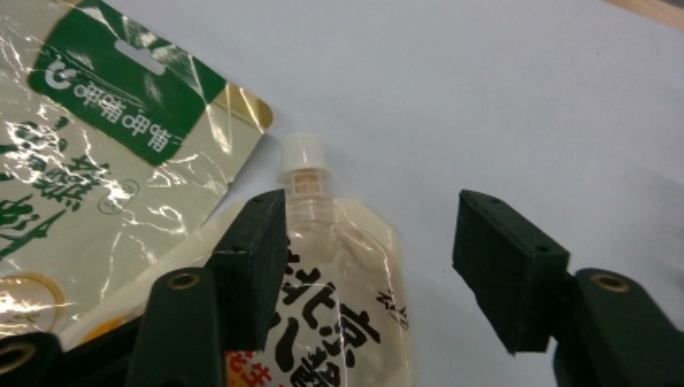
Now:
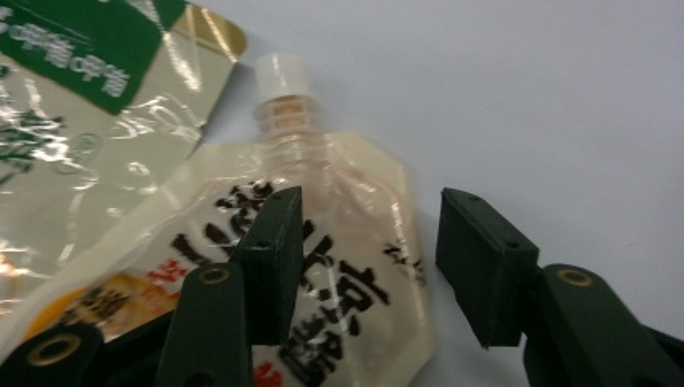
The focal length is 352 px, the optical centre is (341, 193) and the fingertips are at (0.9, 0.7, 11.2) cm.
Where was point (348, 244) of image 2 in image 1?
[347, 291]
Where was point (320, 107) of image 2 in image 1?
[331, 177]
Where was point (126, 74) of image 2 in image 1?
[168, 134]
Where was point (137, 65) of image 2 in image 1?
[180, 127]
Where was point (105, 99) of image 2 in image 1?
[148, 152]
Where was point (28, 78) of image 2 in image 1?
[83, 128]
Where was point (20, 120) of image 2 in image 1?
[70, 164]
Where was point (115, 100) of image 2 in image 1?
[156, 154]
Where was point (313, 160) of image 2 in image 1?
[323, 220]
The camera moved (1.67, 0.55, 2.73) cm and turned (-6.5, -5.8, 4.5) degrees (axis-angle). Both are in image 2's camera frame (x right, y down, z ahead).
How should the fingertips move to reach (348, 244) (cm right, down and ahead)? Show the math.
Match in image 1: (347, 291)
Lens distortion: small
With the camera's turn undone = (347, 291) rotated by (6.5, 5.8, -4.5) degrees = (388, 248)
Disparity in x = 388 - 348 = 40 px
Pixels from centre = 388 - 341 = 47 px
Depth = (focal length · move right - pixels from centre · move ahead) / disparity = (352 · 1.67 - 47 · 2.73) / 40 = (587.84 - 128.31) / 40 = 459.53 / 40 = 11.5 cm
Right of the camera = (x - centre x) · depth / focal length = (348 - 341) · 11.5 / 352 = 0.2 cm
Down from the camera = (y - centre y) · depth / focal length = (244 - 193) · 11.5 / 352 = 1.7 cm
Offset = (right, down, depth) - fingertips = (0.2, 1.7, 11.5) - (0.9, 0.7, 11.2) = (-0.7, 1.0, 0.3) cm
Between the fingers? maybe
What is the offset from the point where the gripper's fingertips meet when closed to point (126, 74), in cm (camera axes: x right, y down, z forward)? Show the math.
Match in image 1: (168, 134)
Lens distortion: small
With the camera's turn undone = (168, 134) rotated by (6.5, 5.8, -4.5) degrees = (201, 108)
Disparity in x = 201 - 126 = 75 px
Pixels from centre = 201 - 341 = -140 px
Depth = (focal length · move right - pixels from centre · move ahead) / disparity = (352 · 1.67 - (-140) · 2.73) / 75 = (587.84 - (-382.2)) / 75 = 970.04 / 75 = 12.9 cm
Right of the camera = (x - centre x) · depth / focal length = (126 - 341) · 12.9 / 352 = -7.9 cm
Down from the camera = (y - centre y) · depth / focal length = (74 - 193) · 12.9 / 352 = -4.4 cm
Offset = (right, down, depth) - fingertips = (-7.9, -4.4, 12.9) - (0.9, 0.7, 11.2) = (-8.8, -5.1, 1.7) cm
Between the fingers? no
